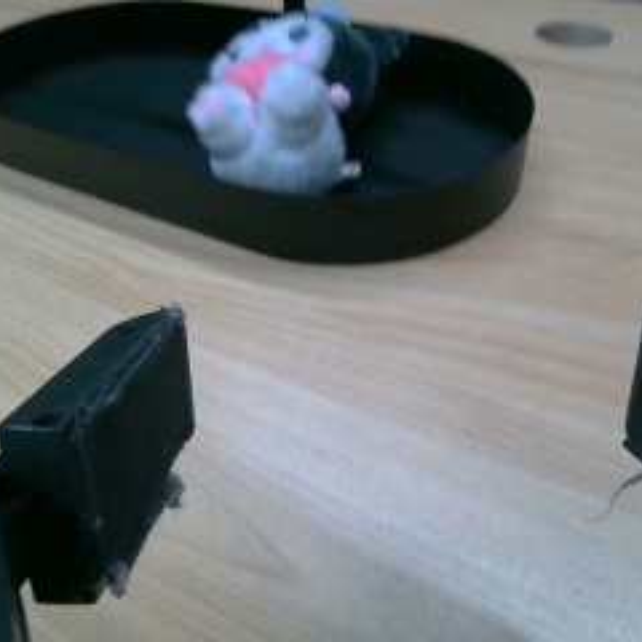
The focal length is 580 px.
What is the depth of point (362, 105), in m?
0.254
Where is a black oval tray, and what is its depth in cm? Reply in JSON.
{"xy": [73, 86], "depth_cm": 33.1}
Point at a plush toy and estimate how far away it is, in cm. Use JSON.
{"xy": [287, 92], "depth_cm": 20.1}
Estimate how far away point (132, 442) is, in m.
0.076
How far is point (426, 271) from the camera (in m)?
0.210
